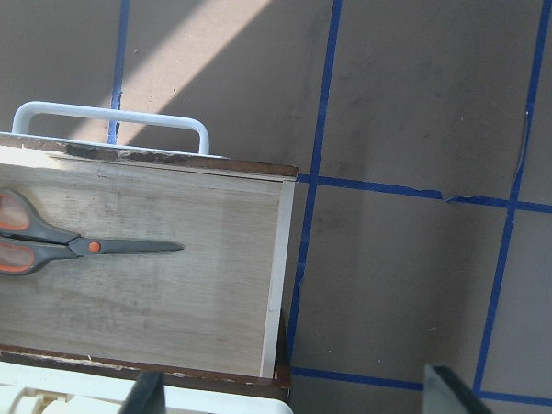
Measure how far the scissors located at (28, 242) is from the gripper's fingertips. The straight-line distance between the gripper tips and the scissors located at (28, 242) is 0.315m.
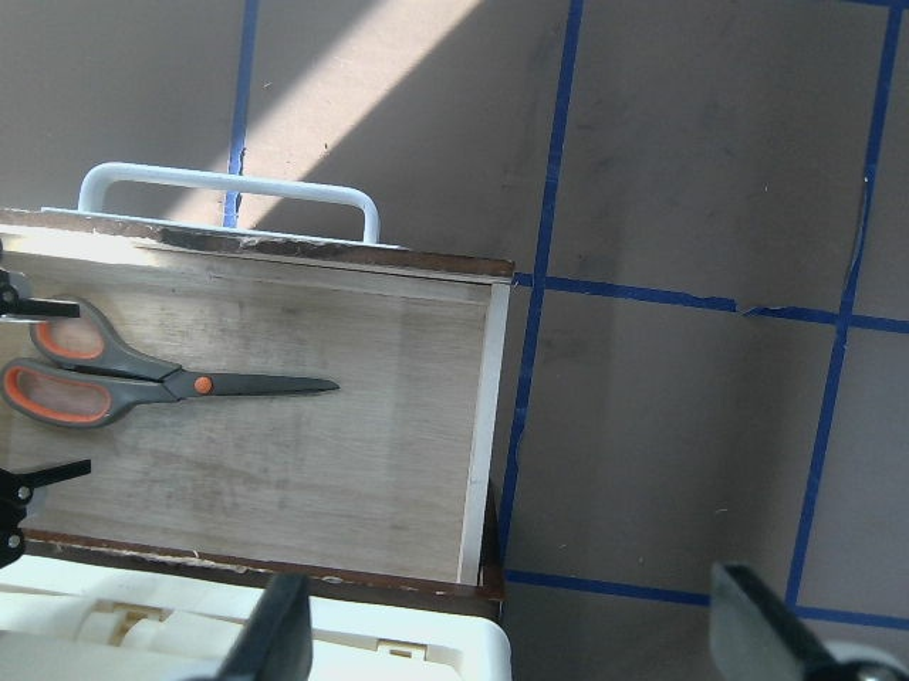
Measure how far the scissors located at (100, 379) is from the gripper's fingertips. The straight-line distance between the gripper tips and the scissors located at (100, 379) is 0.318m.
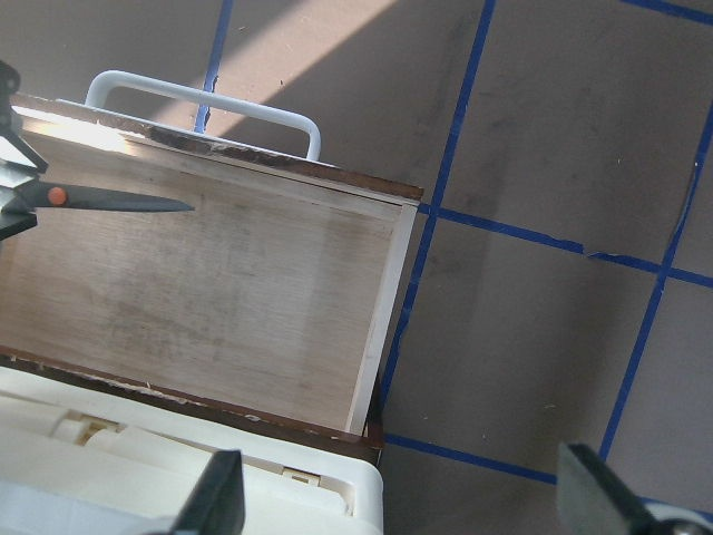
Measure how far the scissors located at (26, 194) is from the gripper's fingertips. The straight-line distance between the gripper tips and the scissors located at (26, 194) is 0.263m.
